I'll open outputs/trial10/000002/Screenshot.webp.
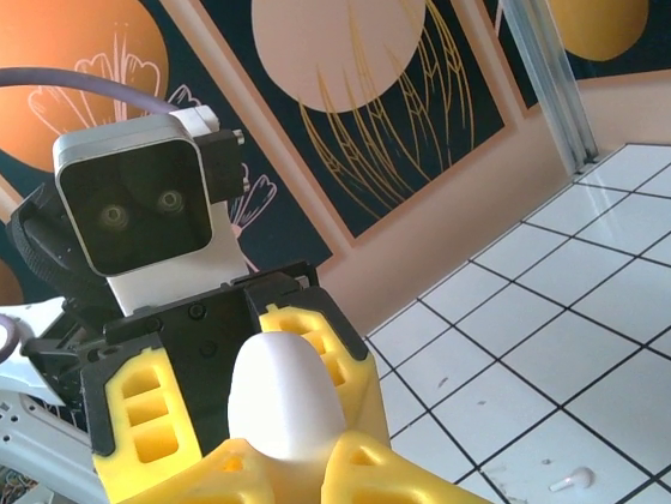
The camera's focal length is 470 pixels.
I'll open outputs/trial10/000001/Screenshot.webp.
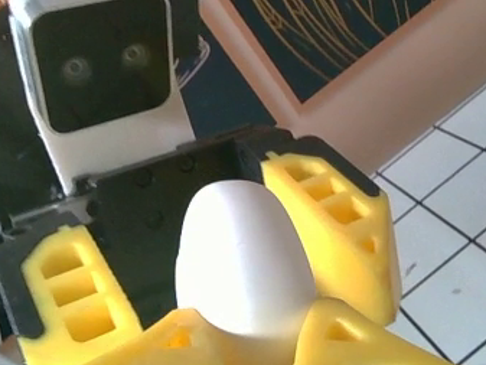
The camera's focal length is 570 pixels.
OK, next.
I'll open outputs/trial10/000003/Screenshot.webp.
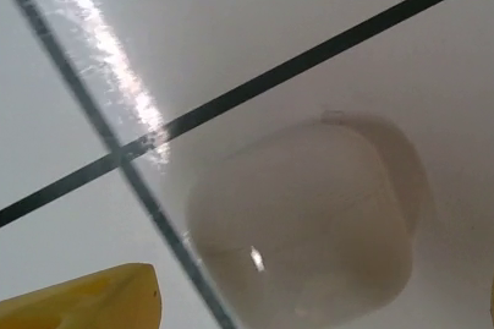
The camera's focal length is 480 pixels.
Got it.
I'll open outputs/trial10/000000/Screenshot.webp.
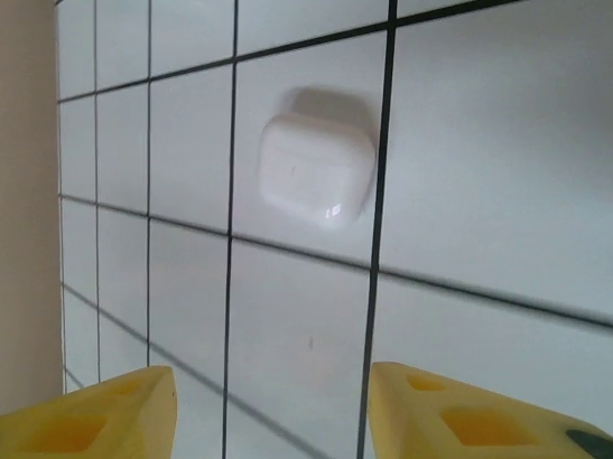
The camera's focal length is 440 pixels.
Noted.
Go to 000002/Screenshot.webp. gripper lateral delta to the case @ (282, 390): 3 millimetres left.
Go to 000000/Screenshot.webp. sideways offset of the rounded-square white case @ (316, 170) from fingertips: 21 millimetres right.
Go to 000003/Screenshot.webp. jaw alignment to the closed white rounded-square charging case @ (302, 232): 4 millimetres left, then 3 millimetres up.
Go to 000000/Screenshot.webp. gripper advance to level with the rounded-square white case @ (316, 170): 111 millimetres.
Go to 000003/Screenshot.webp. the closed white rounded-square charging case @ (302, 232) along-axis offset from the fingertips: 12 millimetres.
